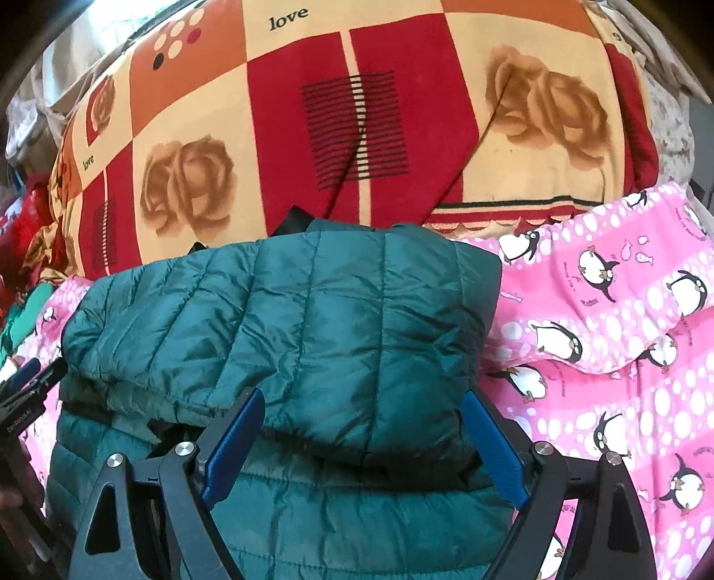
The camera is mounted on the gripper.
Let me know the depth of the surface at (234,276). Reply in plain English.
Measured from the camera, the surface at (234,276) is 20.8cm away.

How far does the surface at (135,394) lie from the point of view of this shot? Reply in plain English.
In this image, the depth of the surface at (135,394) is roughly 16.3cm.

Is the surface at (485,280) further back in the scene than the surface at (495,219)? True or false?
false

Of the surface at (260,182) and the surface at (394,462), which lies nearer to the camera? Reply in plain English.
When the surface at (260,182) and the surface at (394,462) are compared by distance to the camera, the closer is the surface at (394,462).

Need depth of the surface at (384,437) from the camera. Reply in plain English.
The distance between the lens and the surface at (384,437) is 12.9cm.

